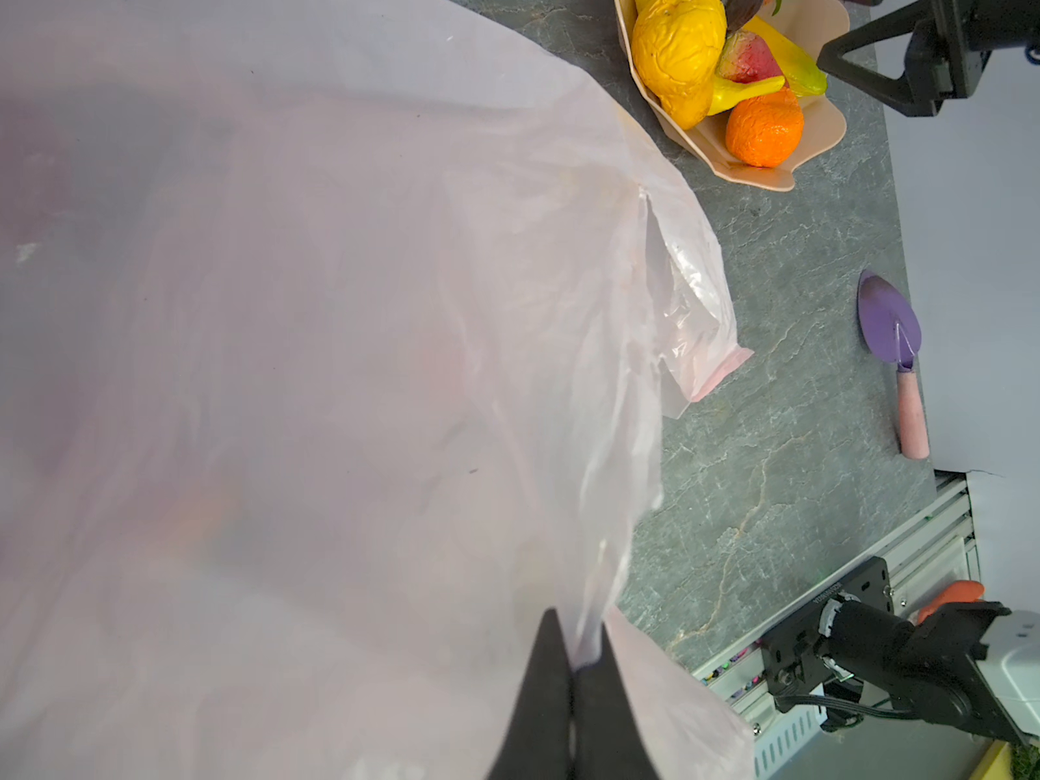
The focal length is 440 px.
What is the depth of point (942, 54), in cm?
24.7
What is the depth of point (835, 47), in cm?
28.9
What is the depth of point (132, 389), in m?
0.21
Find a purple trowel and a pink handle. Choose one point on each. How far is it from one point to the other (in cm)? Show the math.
Purple trowel: pixel (885, 312), depth ≈ 50.1 cm
Pink handle: pixel (915, 448), depth ≈ 52.3 cm
Offset across the image ≈ 15.7 cm
Depth offset = 52.3 - 50.1 = 2.2 cm
Straight-line distance = √(offset across the image² + depth offset²) = √(15.7² + 2.2²) = 15.9 cm
